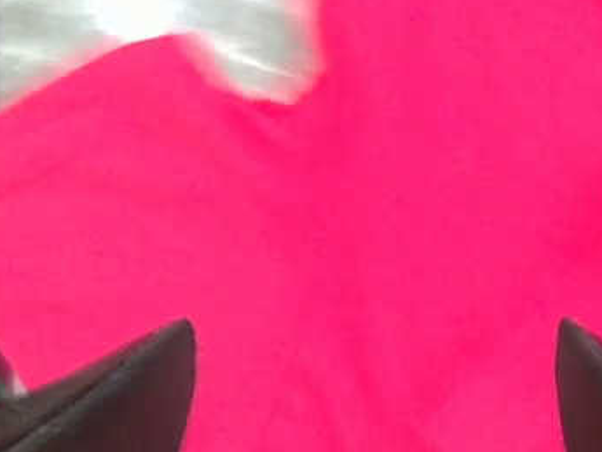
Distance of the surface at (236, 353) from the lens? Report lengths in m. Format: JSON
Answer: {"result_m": 0.296}
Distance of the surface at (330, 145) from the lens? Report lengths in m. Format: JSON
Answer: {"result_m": 0.305}
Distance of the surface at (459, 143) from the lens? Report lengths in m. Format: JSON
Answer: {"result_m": 0.304}
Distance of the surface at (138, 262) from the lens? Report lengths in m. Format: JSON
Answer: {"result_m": 0.304}
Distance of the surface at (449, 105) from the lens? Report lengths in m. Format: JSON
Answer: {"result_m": 0.307}
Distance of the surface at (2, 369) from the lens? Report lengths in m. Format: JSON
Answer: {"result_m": 0.301}
